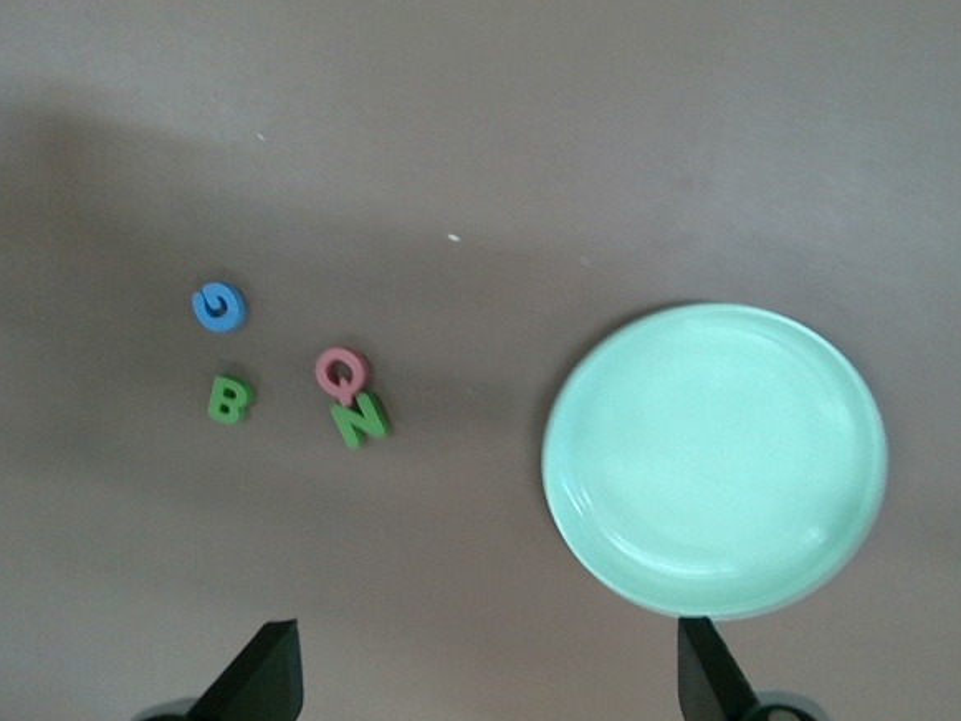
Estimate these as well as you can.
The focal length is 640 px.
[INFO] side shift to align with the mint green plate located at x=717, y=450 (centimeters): right by 12.8
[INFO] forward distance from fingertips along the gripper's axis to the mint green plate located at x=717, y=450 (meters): 0.234
